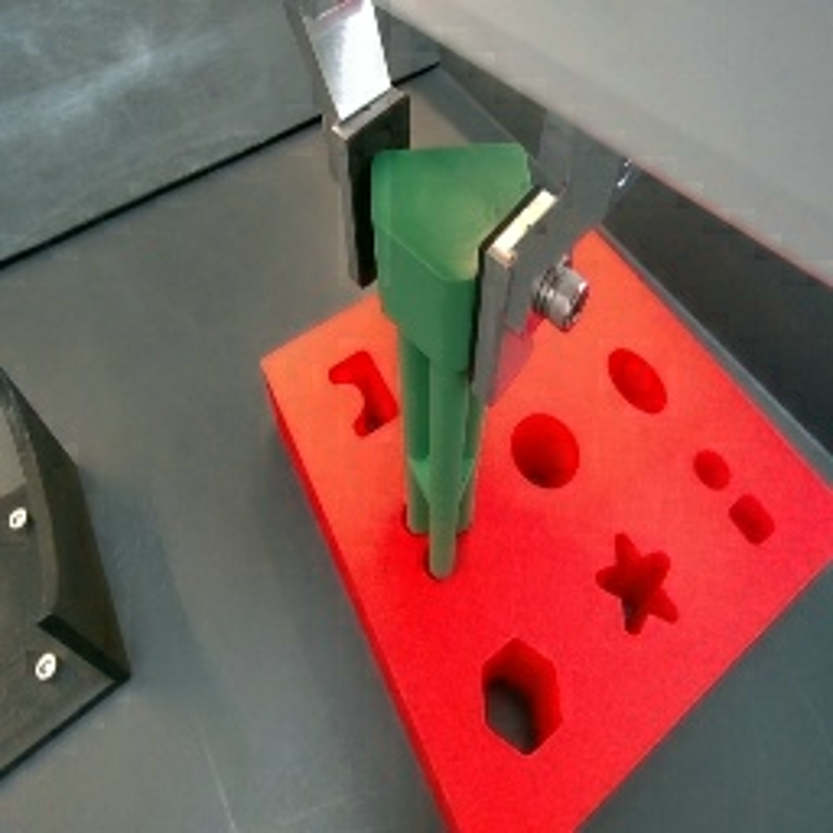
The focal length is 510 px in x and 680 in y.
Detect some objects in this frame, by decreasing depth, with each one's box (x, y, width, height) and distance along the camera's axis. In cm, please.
1. black plastic bracket: [0, 371, 130, 403]; 25.9 cm
2. red shape sorting board: [264, 234, 569, 599]; 24.9 cm

